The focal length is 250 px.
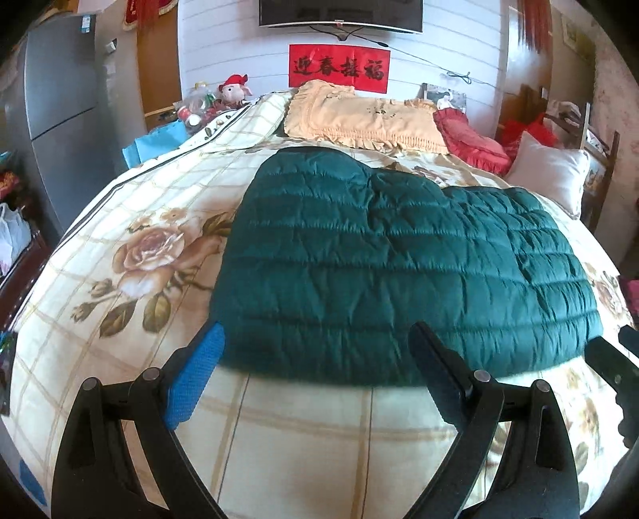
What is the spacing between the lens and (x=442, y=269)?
18.4 cm

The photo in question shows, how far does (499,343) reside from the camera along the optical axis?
150 mm

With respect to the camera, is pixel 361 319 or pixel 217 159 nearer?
pixel 361 319

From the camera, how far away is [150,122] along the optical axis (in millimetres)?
1097

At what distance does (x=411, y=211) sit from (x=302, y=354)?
6.56 inches

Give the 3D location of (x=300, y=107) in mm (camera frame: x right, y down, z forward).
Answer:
(-60, -630, 852)

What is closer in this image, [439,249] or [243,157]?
[439,249]

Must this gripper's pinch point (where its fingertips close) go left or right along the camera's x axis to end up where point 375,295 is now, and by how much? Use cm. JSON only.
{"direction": "right", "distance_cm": 4.5}

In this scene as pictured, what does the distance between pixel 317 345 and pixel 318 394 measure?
50mm

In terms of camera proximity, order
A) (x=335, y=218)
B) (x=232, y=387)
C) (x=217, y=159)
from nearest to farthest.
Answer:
(x=232, y=387) < (x=335, y=218) < (x=217, y=159)

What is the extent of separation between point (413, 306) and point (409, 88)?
122.4cm

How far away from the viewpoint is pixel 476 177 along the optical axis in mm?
558

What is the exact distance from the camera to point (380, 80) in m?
0.920

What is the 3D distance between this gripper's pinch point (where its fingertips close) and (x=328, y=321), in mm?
45

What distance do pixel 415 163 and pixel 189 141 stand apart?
74.4 centimetres

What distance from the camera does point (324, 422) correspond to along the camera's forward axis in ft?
0.527

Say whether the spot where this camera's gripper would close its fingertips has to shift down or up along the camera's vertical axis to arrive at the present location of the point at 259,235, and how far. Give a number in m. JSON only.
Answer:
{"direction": "up", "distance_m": 0.059}

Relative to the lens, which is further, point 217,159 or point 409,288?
point 217,159

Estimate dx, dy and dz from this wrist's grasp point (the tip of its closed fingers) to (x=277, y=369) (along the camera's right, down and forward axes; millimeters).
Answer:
(-27, 43, 35)

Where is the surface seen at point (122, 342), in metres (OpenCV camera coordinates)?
(-0.217, 0.090, 0.201)

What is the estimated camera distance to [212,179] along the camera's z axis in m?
0.491

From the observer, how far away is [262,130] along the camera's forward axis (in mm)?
817

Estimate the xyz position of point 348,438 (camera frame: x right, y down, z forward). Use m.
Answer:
(0.025, 0.133, 0.150)

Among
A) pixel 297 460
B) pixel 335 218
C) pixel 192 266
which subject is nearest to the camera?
pixel 297 460

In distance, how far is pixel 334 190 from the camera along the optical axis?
0.241m

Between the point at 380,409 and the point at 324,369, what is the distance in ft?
0.205

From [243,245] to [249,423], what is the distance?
151mm
